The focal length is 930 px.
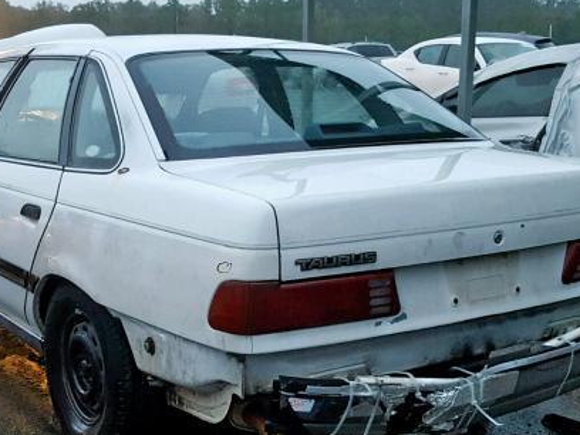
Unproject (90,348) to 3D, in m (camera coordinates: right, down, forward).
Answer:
(-0.77, 0.51, 3.54)

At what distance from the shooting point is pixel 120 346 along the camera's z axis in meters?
3.32

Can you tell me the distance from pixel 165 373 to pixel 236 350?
0.44 m

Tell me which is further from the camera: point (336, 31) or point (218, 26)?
point (336, 31)

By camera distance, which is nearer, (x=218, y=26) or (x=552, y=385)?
(x=552, y=385)

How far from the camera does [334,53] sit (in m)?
4.45

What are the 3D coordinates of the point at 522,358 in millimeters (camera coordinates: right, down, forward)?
(760, 464, 3076)

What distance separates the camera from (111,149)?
3.55 m

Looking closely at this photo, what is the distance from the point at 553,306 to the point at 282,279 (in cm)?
118

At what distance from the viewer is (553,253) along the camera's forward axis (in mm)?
3326

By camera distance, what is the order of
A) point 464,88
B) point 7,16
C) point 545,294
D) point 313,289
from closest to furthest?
point 313,289
point 545,294
point 464,88
point 7,16

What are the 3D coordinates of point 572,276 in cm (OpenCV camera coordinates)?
(101, 21, 339)

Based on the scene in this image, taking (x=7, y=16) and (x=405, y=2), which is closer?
(x=405, y=2)

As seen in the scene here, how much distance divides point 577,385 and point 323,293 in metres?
1.16

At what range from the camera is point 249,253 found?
8.94ft

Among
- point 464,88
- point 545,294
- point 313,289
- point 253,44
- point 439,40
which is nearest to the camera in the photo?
point 313,289

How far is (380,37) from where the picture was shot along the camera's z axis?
16.1 metres

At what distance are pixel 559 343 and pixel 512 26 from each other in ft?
31.7

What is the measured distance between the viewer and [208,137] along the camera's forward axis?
3551mm

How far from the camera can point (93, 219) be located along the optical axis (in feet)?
11.1

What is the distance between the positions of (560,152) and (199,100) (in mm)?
3275

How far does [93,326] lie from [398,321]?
1.19m

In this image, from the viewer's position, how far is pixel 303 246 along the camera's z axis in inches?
109
